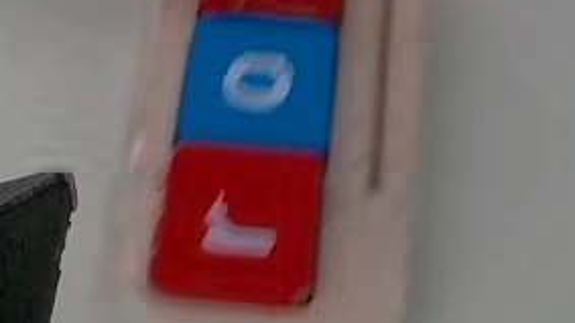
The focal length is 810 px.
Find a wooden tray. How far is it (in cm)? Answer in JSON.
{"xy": [382, 265], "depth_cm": 15.5}
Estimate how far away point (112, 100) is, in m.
0.179
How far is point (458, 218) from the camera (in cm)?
16.3
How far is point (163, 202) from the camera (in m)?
0.159
